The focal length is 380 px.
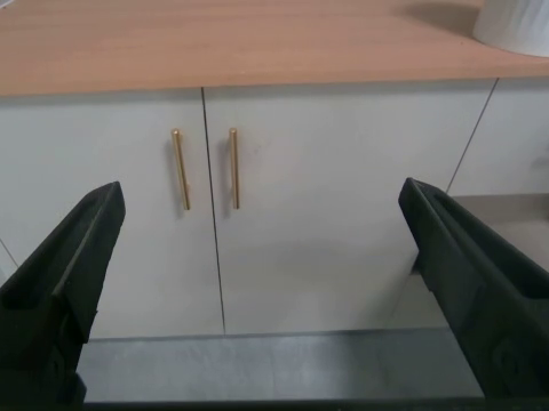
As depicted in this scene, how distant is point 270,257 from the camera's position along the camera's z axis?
2.480ft

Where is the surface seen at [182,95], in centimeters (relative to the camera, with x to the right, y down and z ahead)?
(-12.5, -14.8, 49.7)

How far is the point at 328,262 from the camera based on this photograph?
784 mm

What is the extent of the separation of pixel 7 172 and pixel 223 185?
0.336 m

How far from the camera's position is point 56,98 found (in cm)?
47.5

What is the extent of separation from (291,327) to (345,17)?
0.704m

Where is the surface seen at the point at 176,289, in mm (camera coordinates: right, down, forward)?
(-212, 182, 793)

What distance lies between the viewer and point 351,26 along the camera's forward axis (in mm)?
669

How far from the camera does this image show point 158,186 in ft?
1.959

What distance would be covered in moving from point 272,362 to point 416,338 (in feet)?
1.358

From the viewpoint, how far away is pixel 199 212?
0.648 metres

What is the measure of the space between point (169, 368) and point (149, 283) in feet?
1.183

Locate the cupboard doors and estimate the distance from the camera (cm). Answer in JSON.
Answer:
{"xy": [204, 206], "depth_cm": 63.9}

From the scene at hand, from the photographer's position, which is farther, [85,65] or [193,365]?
[193,365]

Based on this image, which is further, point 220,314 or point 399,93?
point 220,314

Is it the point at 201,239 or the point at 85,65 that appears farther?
the point at 201,239

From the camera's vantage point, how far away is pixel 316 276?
81.4 centimetres

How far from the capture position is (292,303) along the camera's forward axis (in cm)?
87.7
